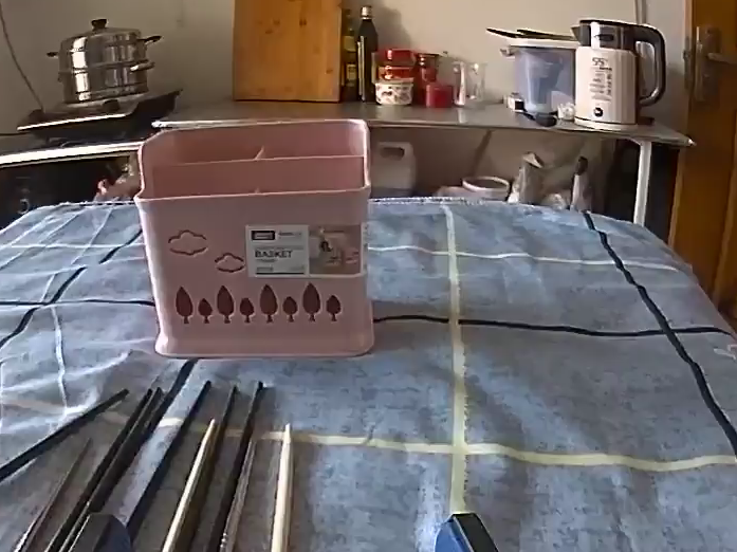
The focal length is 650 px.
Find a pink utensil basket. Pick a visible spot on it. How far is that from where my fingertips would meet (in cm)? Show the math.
Where the fingertips would meet: at (284, 545), depth: about 12.9 cm
Pink utensil basket: at (256, 216), depth: about 38.8 cm
Forward = object depth - fingertip depth = 38.8 - 12.9 = 25.9 cm
Right of the fingertips: about -1.5 cm
Down from the fingertips: about -12.7 cm
Total distance = sqrt(forward^2 + right^2 + down^2) = sqrt(25.9^2 + (-1.5)^2 + (-12.7)^2) = 28.9 cm
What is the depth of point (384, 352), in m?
0.420
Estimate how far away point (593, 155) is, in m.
1.522
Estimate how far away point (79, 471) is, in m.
0.327
